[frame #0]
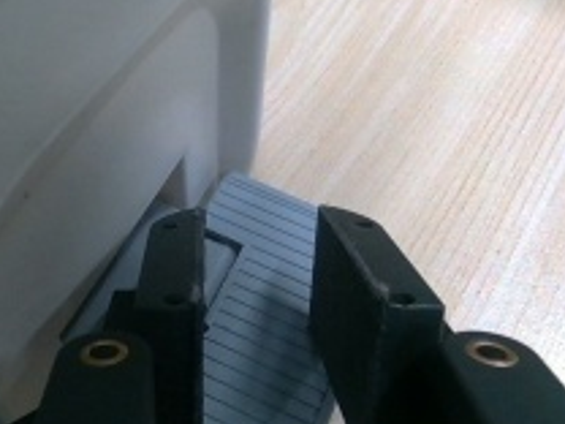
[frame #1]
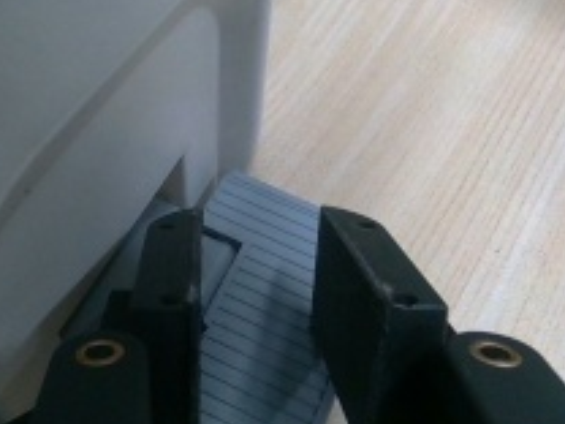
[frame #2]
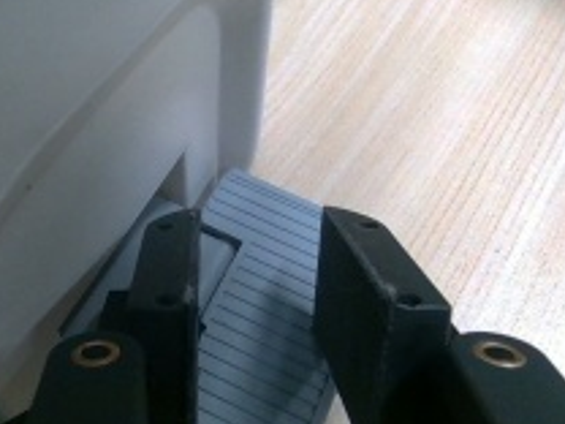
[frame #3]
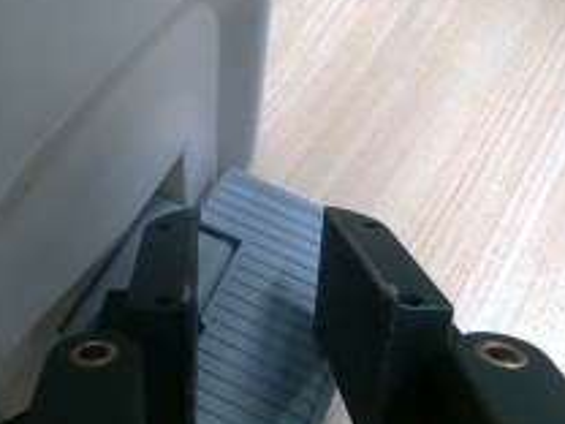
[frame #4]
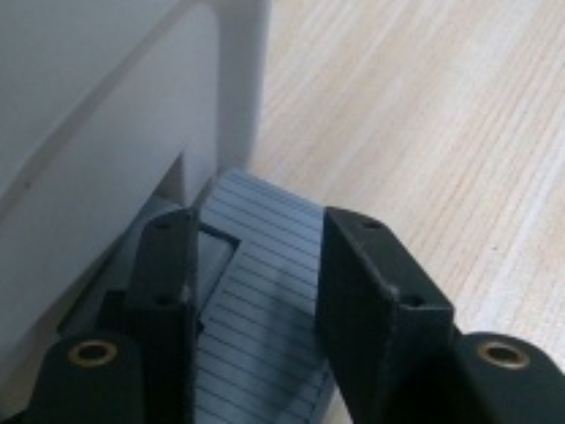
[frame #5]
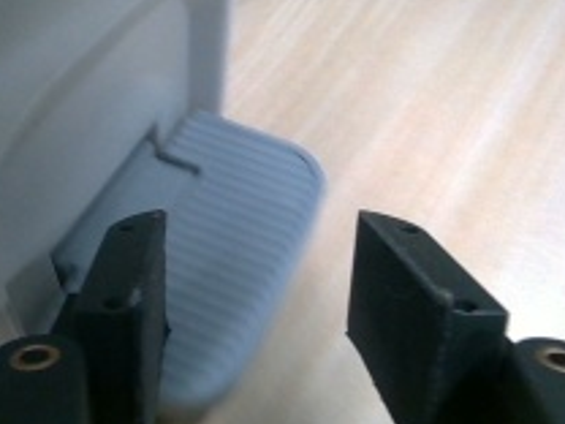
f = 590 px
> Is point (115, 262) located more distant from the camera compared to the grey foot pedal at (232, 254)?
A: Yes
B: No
B: No
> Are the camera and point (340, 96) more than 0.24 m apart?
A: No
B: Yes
A: No
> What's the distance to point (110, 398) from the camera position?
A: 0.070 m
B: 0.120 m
A: 0.070 m
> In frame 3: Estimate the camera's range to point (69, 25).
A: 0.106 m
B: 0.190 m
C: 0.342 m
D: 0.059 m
D: 0.059 m
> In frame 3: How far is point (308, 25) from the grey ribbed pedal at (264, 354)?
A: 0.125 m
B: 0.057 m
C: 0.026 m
A: 0.125 m
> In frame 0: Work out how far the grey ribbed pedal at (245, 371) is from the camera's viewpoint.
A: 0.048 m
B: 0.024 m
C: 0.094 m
C: 0.094 m
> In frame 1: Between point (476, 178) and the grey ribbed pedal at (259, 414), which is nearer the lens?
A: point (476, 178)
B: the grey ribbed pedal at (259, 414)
B: the grey ribbed pedal at (259, 414)
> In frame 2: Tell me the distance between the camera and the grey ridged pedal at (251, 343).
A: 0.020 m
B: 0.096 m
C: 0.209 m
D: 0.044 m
B: 0.096 m
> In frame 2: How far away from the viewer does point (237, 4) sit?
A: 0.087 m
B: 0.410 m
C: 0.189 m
A: 0.087 m
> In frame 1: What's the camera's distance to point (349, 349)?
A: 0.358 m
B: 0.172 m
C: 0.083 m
C: 0.083 m
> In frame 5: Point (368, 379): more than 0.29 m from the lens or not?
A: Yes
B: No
B: No
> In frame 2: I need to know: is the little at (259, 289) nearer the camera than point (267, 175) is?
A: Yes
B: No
A: Yes
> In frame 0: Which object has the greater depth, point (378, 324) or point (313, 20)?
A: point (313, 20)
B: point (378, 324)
A: point (313, 20)
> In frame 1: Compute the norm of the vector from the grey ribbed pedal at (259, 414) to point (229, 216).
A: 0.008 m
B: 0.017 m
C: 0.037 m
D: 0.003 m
C: 0.037 m
